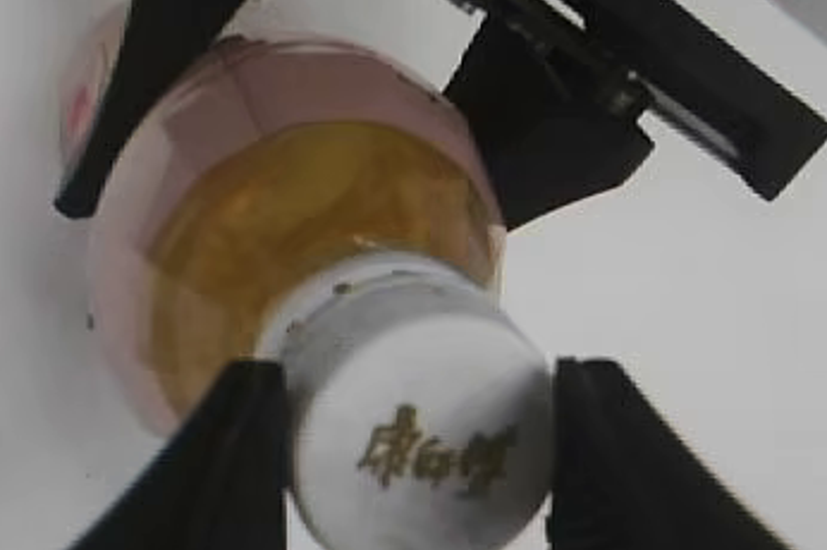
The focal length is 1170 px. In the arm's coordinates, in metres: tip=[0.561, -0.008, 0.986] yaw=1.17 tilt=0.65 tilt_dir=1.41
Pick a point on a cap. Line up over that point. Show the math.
Cap: at (419, 453)
Where the gripper would land: (424, 458)
Gap right in the picture ~ -0.005 m
Gap up in the picture ~ 0.003 m
Picture right, in the arm's axes = (cos(yaw), sin(yaw)) = (cos(1.17), sin(1.17)) = (0.390, 0.921)
Picture up, in the arm's axes = (-sin(yaw), cos(yaw)) = (-0.921, 0.390)
Move = gap right * picture right + gap up * picture up = -0.005 * (0.390, 0.921) + 0.003 * (-0.921, 0.390) = (-0.005, -0.003) m
New position = tip + move = (0.561, -0.008) + (-0.005, -0.003) = (0.556, -0.011) m
Length of the move = sqrt((-0.005)**2 + (-0.003)**2) = 0.006 m
Already lined up (within 0.02 m)? 0.006 < 0.02, so yes
